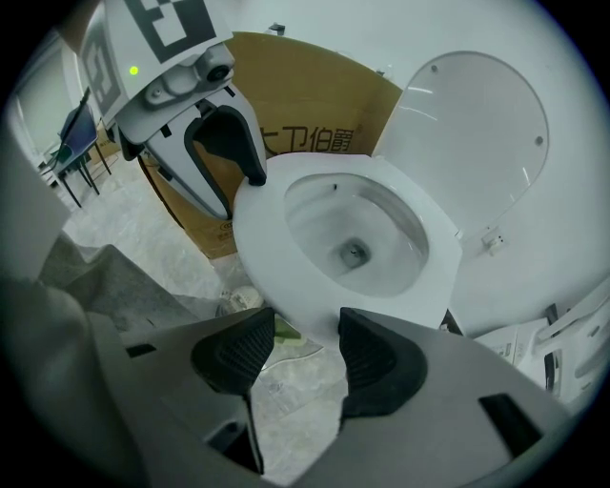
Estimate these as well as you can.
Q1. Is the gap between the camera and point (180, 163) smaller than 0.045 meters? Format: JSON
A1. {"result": false}

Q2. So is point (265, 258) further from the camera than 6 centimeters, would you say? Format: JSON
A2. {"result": true}

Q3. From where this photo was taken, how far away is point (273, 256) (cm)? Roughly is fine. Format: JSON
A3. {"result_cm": 12}

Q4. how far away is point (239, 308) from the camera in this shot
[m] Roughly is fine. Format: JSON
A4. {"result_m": 0.42}

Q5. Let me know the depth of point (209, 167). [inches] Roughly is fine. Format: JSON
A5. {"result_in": 11}

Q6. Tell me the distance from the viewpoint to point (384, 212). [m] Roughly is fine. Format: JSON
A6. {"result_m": 0.37}

